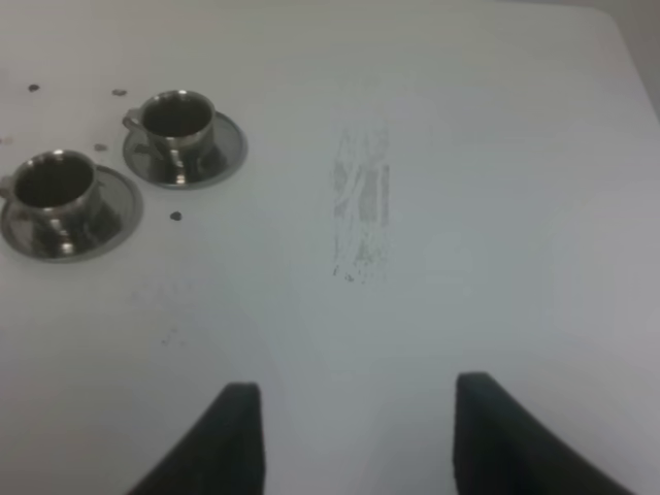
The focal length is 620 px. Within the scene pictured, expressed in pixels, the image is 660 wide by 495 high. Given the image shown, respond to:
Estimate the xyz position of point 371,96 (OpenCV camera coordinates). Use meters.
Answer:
(0.040, -0.142, 0.568)

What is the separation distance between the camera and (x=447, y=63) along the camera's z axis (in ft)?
1.980

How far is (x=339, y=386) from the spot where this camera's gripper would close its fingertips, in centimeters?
26.9

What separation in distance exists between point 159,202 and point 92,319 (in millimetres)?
108

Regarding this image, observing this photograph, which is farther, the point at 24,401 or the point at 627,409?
the point at 24,401

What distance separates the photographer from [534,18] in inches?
26.02

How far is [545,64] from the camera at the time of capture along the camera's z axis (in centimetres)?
60.8

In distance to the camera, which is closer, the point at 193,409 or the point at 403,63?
the point at 193,409

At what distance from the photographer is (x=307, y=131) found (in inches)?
21.01

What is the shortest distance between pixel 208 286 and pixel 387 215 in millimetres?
146

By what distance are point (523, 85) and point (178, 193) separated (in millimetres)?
334

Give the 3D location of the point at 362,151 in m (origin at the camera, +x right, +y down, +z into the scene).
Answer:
(0.029, -0.084, 0.520)

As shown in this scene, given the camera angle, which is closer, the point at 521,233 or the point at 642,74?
the point at 521,233

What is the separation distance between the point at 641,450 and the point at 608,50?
62.4 centimetres

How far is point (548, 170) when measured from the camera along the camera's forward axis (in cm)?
51.3

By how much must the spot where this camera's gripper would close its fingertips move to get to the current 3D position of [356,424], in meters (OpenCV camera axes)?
(0.012, 0.071, 0.248)

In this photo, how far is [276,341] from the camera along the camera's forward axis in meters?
0.401

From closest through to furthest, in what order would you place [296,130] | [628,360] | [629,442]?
1. [629,442]
2. [628,360]
3. [296,130]

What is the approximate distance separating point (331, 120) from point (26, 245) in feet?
0.865

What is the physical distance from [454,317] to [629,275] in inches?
5.32

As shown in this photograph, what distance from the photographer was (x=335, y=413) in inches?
14.64

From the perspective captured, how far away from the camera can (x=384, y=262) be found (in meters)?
0.446

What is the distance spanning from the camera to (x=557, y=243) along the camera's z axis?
46.3 cm

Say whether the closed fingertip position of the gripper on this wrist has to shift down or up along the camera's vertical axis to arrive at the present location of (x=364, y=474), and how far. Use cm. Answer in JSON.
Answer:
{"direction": "down", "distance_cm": 9.4}

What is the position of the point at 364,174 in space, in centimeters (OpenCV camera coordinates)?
(3.0, -6.2, 50.2)

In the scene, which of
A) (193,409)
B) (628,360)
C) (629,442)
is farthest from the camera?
(628,360)

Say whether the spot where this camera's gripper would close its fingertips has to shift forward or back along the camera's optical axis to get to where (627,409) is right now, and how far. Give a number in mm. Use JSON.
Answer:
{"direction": "back", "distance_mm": 18}
